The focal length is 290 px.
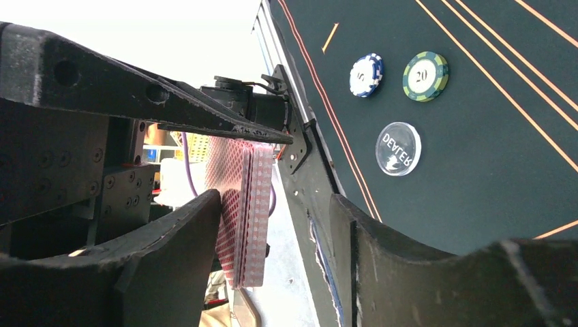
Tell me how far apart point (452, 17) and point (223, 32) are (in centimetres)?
56.0

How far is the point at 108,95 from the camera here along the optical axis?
0.100 meters

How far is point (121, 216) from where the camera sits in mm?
152

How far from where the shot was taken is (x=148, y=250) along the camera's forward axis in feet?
0.241

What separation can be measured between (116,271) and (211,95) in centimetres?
36.8

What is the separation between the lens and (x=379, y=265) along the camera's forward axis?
0.065 m

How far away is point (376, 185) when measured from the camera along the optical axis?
29.8 centimetres

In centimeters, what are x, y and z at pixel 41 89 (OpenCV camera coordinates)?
(-6.8, -2.0, 8.1)

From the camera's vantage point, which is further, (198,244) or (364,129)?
(364,129)

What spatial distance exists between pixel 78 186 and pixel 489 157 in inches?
9.42

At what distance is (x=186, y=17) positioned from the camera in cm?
62.7

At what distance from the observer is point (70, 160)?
11.1 cm

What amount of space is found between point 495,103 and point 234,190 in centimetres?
18.7

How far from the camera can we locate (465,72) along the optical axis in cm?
21.7

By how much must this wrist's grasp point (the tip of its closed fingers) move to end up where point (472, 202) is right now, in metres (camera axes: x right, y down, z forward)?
(0.140, 0.011, 0.059)

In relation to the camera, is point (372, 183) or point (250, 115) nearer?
point (372, 183)

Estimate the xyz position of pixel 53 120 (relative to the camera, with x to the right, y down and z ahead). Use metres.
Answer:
(-0.081, -0.014, 0.100)

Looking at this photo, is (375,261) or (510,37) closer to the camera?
(375,261)

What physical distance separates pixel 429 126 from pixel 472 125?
0.037m

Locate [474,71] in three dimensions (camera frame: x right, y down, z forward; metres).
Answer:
(0.137, -0.066, 0.211)

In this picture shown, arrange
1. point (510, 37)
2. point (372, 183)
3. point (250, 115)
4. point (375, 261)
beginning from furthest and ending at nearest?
point (250, 115) → point (372, 183) → point (510, 37) → point (375, 261)

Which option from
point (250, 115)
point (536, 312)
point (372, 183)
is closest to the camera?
point (536, 312)

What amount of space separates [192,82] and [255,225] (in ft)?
2.361

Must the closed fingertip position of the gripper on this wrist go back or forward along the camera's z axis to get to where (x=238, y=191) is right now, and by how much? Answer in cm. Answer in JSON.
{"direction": "back", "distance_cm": 2.7}

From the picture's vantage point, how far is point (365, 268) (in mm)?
76

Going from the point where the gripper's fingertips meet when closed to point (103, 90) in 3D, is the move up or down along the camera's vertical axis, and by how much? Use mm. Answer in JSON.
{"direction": "up", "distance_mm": 42}

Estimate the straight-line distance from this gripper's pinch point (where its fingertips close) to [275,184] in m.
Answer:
0.374
